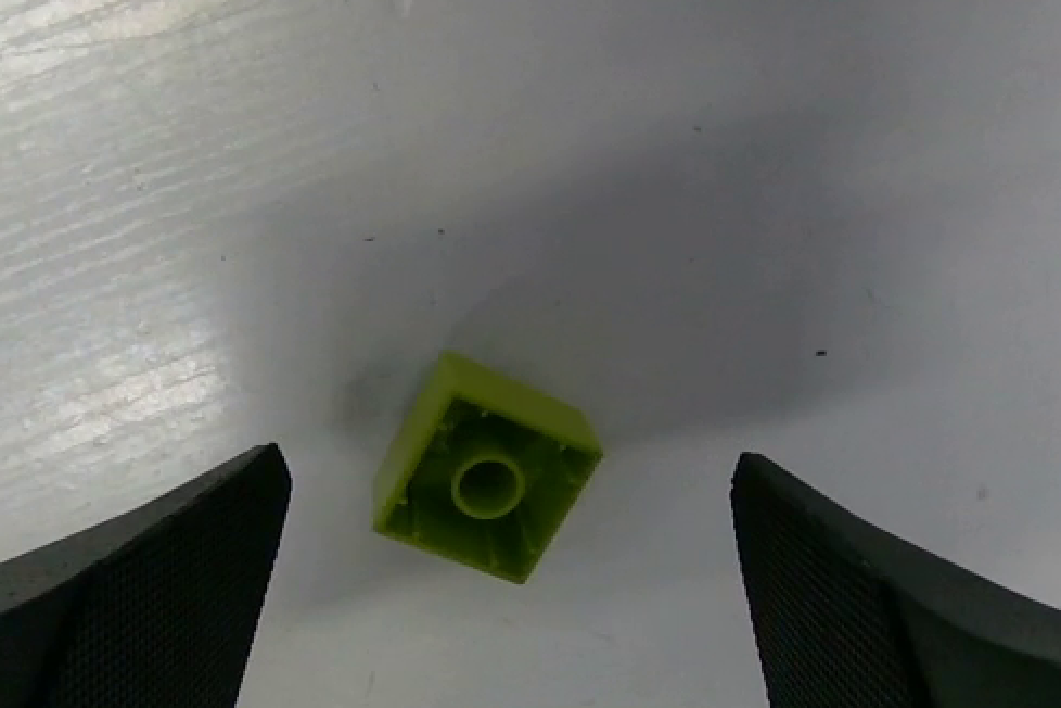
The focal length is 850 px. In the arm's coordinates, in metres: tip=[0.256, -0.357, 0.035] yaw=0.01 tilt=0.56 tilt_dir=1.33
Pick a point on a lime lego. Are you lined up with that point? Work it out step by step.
Lime lego: pixel (487, 468)
Going straight down, the gripper lands at: (501, 447)
Offset right in the image ~ -0.002 m
Offset up in the image ~ -0.005 m
Image right, in the arm's axes = (cos(yaw), sin(yaw)) = (cos(0.01), sin(0.01)) = (1.000, 0.010)
Image up, in the arm's axes = (-sin(yaw), cos(yaw)) = (-0.010, 1.000)
Move = offset right * image right + offset up * image up = -0.002 * (1.000, 0.010) + (-0.005) * (-0.010, 1.000) = (-0.002, -0.005) m
New position = tip + move = (0.256, -0.357) + (-0.002, -0.005) = (0.254, -0.362) m
Length of the move = sqrt((-0.002)**2 + (-0.005)**2) = 0.005 m
Lined up (within 0.02 m)? 0.005 < 0.02, so yes
